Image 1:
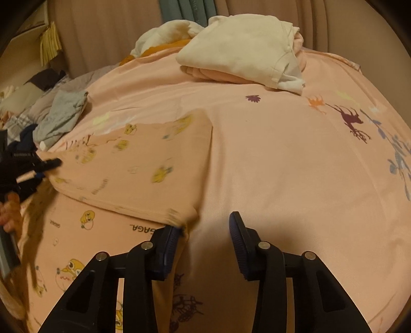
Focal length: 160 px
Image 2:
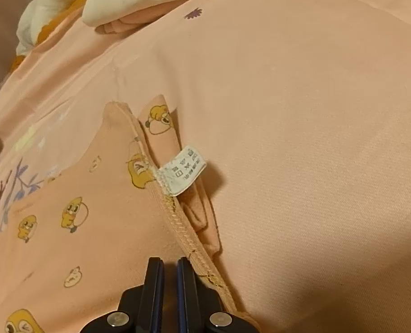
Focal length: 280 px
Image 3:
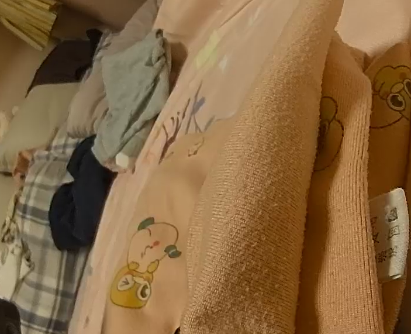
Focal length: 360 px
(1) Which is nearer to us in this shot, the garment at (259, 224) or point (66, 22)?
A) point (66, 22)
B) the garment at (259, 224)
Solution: B)
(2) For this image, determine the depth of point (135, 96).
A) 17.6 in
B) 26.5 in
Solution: B)
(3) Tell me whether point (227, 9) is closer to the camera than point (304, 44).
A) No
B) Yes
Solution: A)
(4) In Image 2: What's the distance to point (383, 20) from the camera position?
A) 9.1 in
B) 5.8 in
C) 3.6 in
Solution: B)
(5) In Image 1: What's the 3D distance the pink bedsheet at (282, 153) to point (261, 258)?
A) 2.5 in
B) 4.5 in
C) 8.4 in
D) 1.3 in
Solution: B)
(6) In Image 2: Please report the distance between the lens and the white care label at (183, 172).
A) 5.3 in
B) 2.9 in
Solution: A)
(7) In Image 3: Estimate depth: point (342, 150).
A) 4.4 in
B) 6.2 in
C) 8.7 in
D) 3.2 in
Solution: D)
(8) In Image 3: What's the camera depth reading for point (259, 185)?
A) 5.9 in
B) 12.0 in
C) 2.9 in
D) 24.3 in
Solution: C)
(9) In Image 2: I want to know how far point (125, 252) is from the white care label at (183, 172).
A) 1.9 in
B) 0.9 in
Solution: A)
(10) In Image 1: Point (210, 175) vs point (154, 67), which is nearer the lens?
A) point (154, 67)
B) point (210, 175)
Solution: B)
